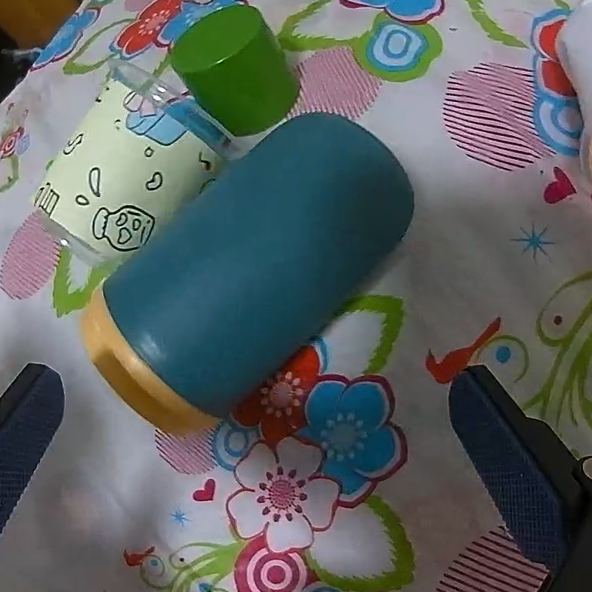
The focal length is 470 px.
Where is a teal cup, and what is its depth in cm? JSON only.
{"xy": [251, 264], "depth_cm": 13.2}
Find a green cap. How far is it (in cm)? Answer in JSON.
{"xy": [236, 72], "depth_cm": 19.5}
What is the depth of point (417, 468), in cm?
13.2
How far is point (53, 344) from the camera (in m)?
0.21
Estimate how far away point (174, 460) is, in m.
0.16
